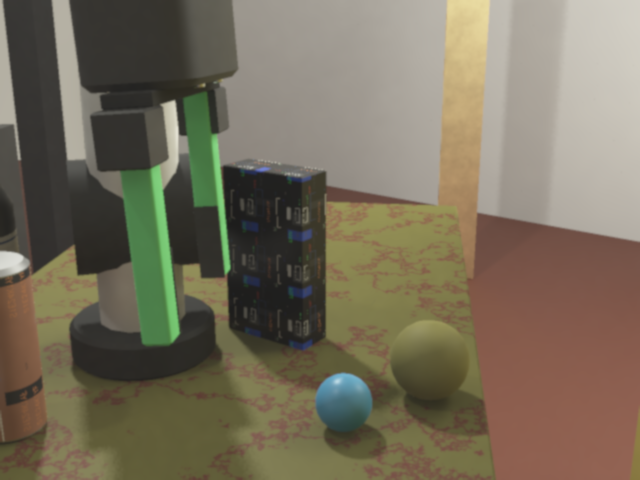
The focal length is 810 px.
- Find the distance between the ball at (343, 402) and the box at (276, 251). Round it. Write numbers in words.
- nineteen centimetres
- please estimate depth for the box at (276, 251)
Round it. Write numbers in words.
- seventy-three centimetres
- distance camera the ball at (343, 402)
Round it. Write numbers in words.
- fifty-eight centimetres
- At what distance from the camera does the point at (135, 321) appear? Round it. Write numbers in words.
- sixty-nine centimetres
